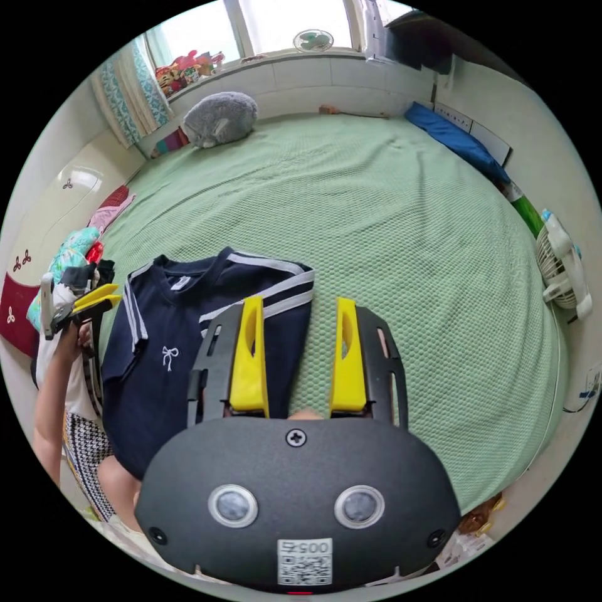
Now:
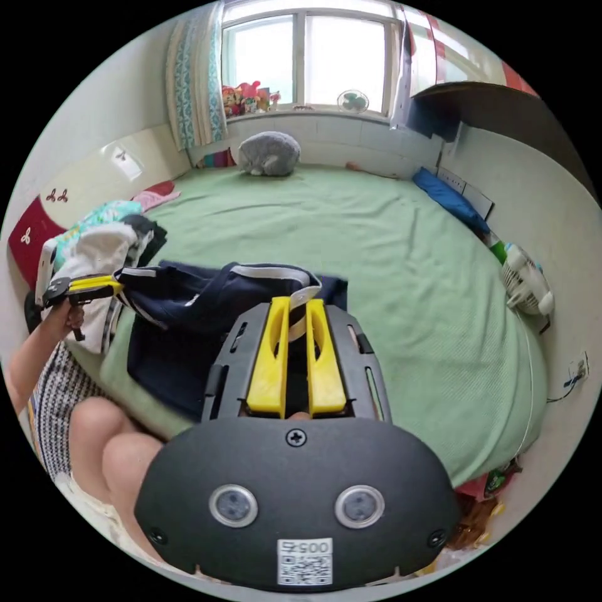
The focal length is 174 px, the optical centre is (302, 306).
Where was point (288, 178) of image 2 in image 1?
[247, 140]
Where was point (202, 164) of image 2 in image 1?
[156, 153]
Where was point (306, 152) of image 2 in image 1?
[265, 105]
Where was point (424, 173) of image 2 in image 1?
[418, 108]
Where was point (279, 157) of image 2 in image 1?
[229, 118]
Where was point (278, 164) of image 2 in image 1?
[230, 127]
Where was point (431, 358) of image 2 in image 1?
[442, 422]
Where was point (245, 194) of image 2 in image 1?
[193, 178]
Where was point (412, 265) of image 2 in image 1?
[428, 254]
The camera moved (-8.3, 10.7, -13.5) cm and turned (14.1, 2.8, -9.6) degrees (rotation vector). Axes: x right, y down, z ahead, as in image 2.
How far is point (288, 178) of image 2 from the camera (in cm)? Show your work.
In image 1: (247, 140)
Lens distortion: too large to triangulate
Depth by eye ≈ 83.3 cm
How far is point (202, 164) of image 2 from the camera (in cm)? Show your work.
In image 1: (156, 153)
Lens distortion: too large to triangulate
Depth by eye ≈ 111.4 cm
